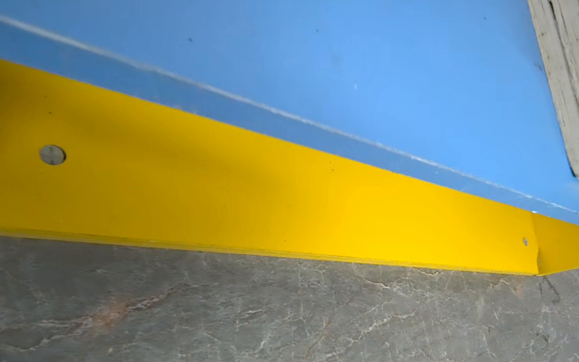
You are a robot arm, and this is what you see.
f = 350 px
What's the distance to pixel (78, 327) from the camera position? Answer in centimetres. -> 18.9 cm
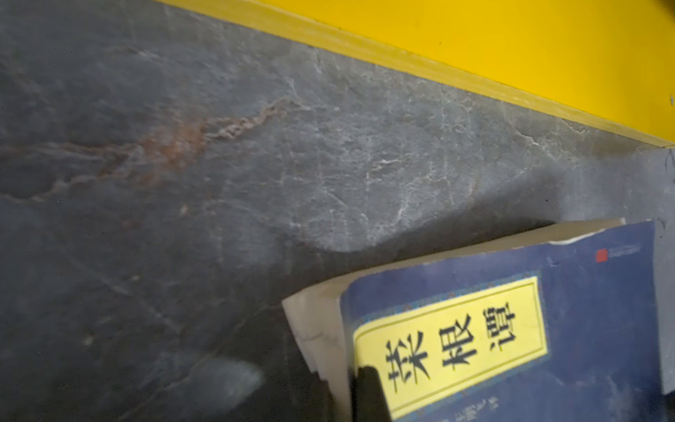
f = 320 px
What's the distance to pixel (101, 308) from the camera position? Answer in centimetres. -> 7.5 cm
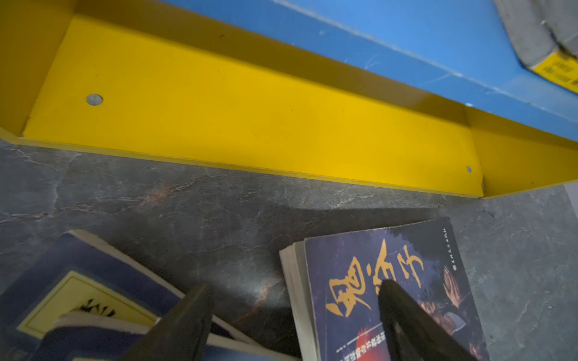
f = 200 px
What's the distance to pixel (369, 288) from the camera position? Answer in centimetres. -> 16.4 cm
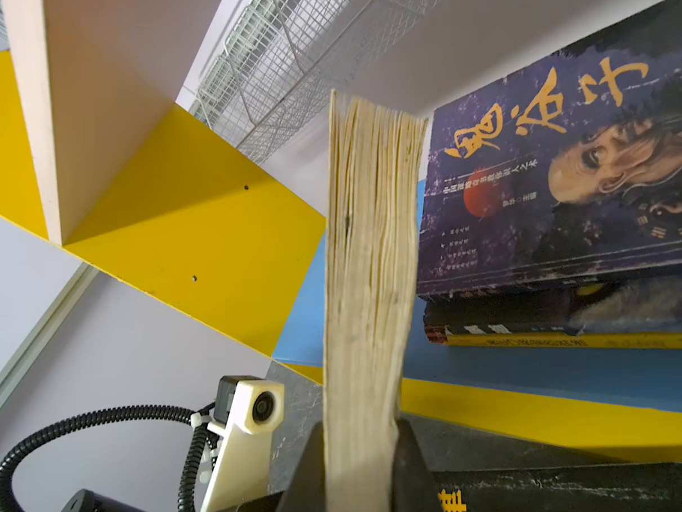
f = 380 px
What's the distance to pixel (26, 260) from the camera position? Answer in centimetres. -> 66.0 cm
